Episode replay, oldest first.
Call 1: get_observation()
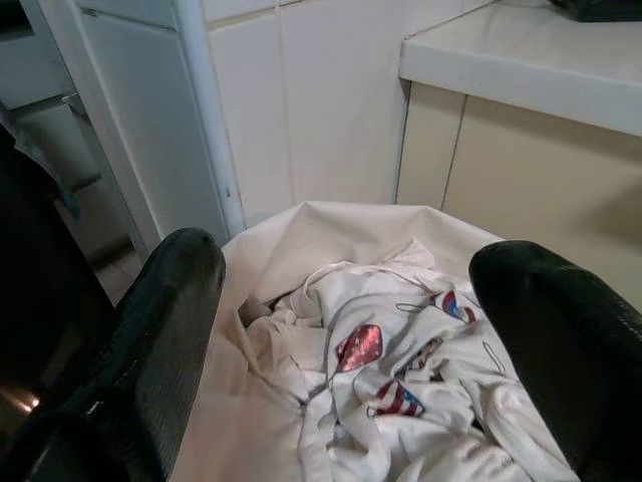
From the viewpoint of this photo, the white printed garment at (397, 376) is 246mm away.
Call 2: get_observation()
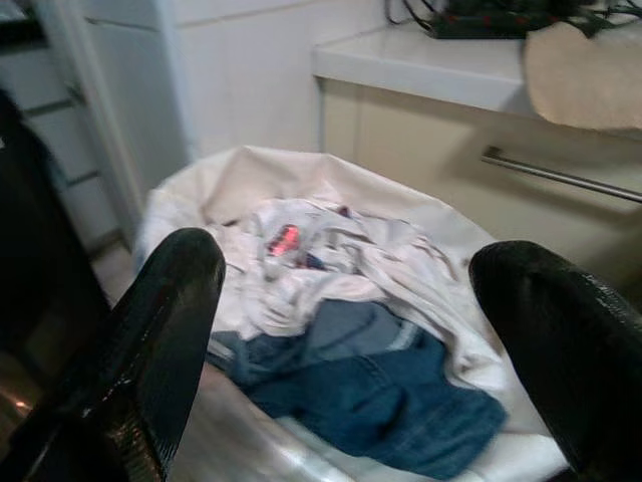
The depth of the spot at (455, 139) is 481mm.
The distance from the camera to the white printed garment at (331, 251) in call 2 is 362mm.
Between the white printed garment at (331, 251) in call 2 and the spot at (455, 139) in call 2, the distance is 230mm.
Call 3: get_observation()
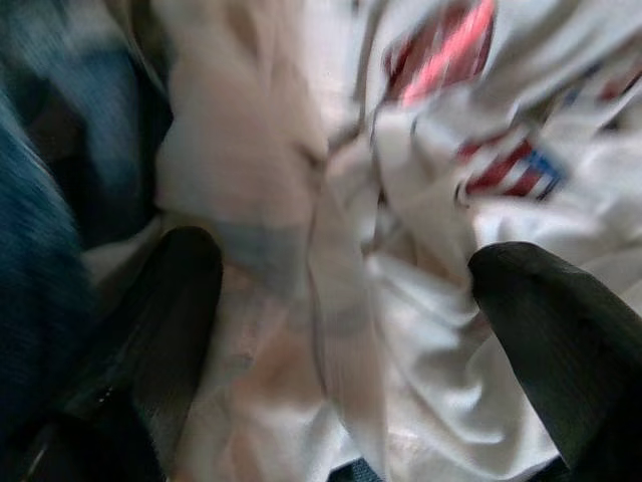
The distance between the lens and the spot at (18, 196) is 72mm.
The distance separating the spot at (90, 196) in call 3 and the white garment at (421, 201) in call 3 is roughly 88mm.
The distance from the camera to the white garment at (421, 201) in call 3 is 123mm.
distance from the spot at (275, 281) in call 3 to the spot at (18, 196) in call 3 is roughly 54mm
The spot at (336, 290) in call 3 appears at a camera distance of 101mm.
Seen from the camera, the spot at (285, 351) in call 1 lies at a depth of 260mm.
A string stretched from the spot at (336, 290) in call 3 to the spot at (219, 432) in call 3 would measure 41mm.
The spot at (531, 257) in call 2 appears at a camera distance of 84mm.
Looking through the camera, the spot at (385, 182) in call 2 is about 460mm away.
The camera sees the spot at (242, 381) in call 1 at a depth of 229mm.
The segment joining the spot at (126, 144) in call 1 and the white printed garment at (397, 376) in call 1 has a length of 265mm.
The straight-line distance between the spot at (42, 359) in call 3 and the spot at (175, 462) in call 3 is 32mm.
